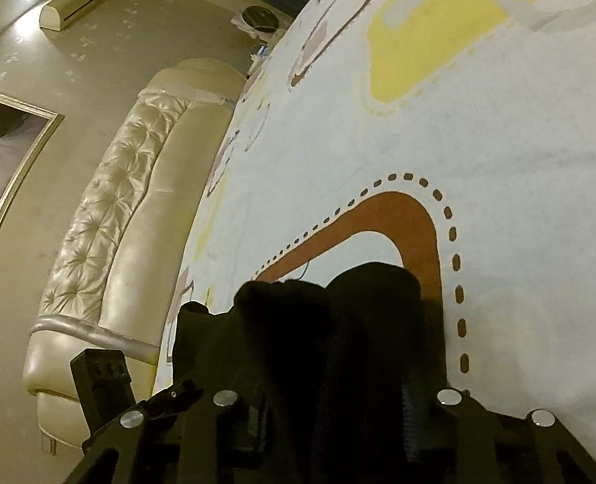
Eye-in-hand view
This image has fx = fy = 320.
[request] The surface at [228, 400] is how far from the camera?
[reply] Depth: 0.076 m.
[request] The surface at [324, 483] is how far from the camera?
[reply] Depth: 0.065 m.
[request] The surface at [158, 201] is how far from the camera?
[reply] Depth: 1.233 m.
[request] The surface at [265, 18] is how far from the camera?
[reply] Depth: 2.199 m.
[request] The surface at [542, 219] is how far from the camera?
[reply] Depth: 0.077 m.
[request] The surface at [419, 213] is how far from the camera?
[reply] Depth: 0.132 m.
